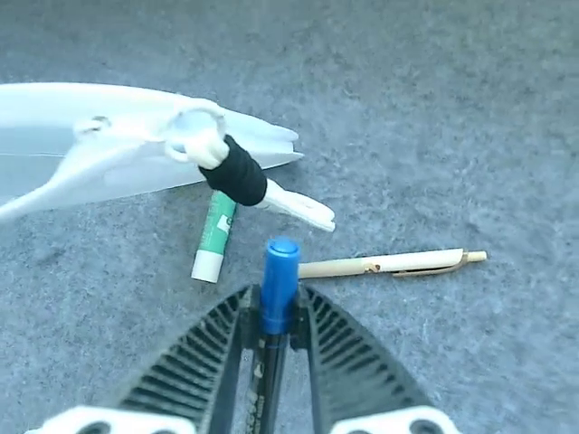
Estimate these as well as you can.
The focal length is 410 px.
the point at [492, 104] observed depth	0.28 m
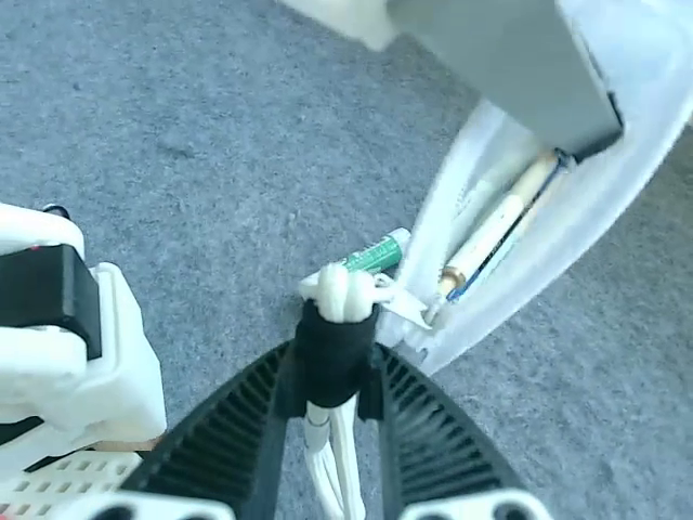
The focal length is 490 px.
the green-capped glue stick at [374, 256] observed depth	0.31 m
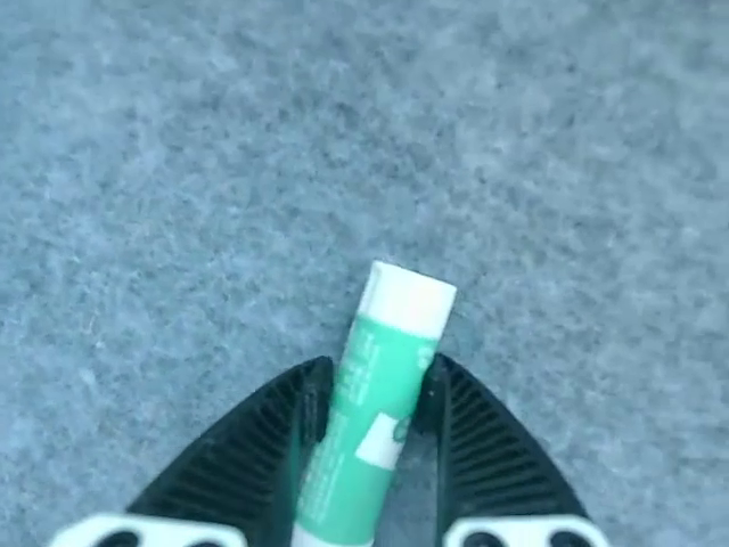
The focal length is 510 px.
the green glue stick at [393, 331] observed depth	0.11 m
